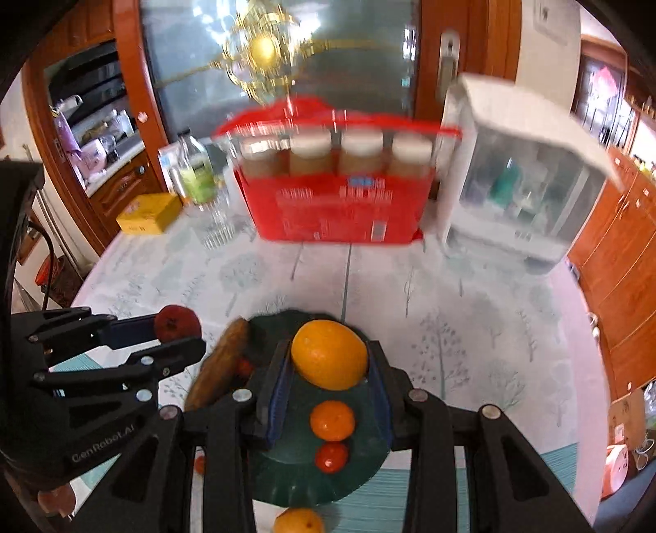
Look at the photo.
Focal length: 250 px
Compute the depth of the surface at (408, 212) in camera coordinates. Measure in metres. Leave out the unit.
0.350

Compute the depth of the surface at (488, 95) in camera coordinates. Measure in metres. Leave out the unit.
0.192

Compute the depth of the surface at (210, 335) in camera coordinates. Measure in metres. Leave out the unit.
0.328

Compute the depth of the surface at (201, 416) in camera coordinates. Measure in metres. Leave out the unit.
0.067

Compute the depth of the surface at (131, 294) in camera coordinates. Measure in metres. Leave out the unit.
0.376

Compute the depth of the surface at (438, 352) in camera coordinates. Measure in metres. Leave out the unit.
0.302

